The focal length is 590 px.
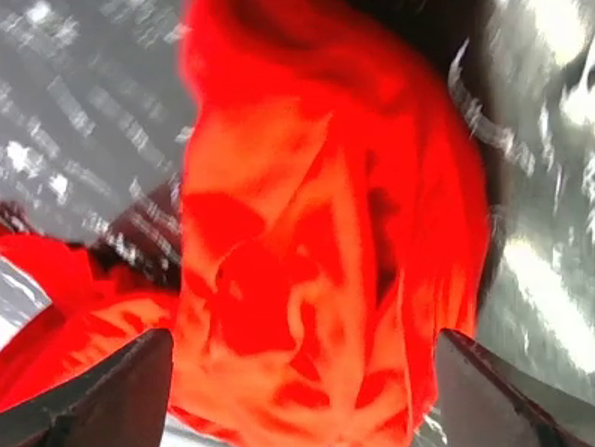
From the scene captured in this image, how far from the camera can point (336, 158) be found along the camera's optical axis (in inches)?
6.90

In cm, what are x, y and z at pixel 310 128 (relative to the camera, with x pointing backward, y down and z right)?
(-18.1, -2.9, 0.4)

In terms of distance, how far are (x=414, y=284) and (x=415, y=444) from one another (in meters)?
0.21

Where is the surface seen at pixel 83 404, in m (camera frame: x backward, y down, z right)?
(-0.093, 0.029, -0.034)

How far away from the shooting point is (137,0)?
0.19 metres

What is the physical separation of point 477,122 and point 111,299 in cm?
28.1

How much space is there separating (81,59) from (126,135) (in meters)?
0.04

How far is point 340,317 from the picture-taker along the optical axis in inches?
8.83

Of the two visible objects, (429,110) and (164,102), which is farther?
(164,102)

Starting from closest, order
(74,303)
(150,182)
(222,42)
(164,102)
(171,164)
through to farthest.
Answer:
1. (222,42)
2. (164,102)
3. (171,164)
4. (150,182)
5. (74,303)

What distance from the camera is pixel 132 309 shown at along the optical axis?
36.1 cm

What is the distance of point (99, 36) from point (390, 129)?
126 millimetres

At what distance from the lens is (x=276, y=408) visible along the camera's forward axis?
0.34 metres

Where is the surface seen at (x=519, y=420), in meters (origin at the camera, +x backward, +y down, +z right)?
(-0.087, 0.030, 0.034)

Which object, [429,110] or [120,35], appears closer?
[429,110]

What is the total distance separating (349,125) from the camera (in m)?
0.16

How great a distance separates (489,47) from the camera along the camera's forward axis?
0.14 meters

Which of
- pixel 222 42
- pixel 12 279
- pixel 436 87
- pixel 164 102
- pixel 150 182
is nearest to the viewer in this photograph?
pixel 222 42

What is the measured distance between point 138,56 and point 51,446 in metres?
0.16

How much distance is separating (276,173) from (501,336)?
0.359ft

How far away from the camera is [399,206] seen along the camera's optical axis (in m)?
0.17

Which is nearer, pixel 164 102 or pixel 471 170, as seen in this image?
pixel 471 170

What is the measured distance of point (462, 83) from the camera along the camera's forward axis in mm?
152
